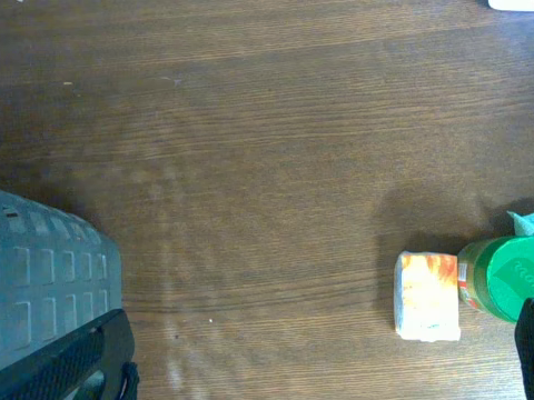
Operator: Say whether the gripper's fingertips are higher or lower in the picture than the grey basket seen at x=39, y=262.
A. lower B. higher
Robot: A
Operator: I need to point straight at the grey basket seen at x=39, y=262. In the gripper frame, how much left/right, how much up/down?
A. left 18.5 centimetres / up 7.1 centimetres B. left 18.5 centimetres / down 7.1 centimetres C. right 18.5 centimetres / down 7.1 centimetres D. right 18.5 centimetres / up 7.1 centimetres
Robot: B
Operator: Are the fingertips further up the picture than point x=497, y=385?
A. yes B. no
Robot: A
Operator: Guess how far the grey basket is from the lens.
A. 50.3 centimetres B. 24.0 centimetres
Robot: B
